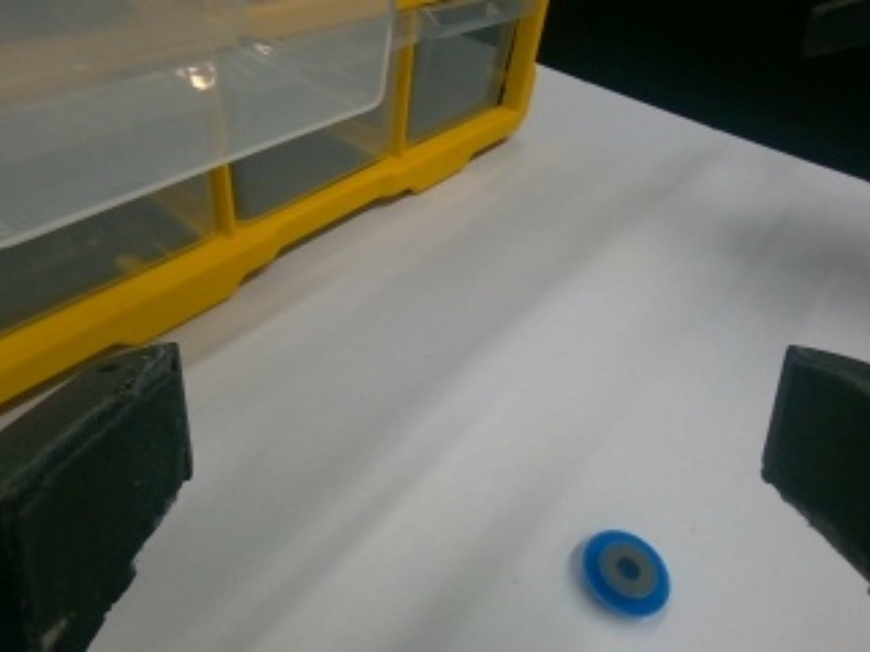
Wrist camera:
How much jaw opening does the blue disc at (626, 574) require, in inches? 1.1 inches
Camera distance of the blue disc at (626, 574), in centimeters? 19.5 centimeters
